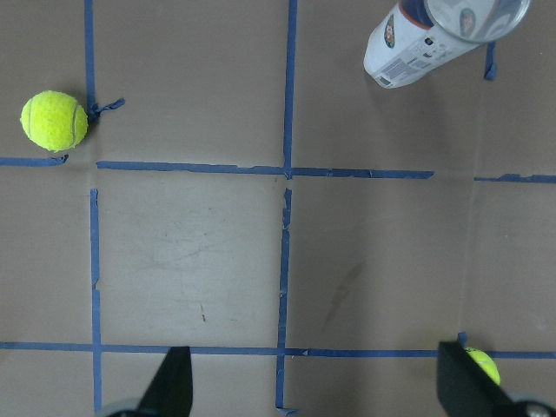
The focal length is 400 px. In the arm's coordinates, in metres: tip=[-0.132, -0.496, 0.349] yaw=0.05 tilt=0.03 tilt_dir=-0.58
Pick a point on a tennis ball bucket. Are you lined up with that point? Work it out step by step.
Tennis ball bucket: pixel (423, 34)
Spot straight below the gripper: (283, 220)
Offset right in the picture ≈ 0.108 m
Offset up in the picture ≈ 0.176 m
Picture right, in the arm's axes = (cos(yaw), sin(yaw)) = (cos(0.05), sin(0.05)) = (0.999, 0.050)
Picture up, in the arm's axes = (-sin(yaw), cos(yaw)) = (-0.050, 0.999)
Move = offset right × picture right + offset up × picture up = 0.108 × (0.999, 0.050) + 0.176 × (-0.050, 0.999) = (0.099, 0.181) m
New position = tip + move = (-0.132, -0.496) + (0.099, 0.181) = (-0.033, -0.315) m
Distance to move = √(0.099² + 0.181²) = 0.206 m
Lined up (within 0.02 m)? 0.206 ≥ 0.02, so no
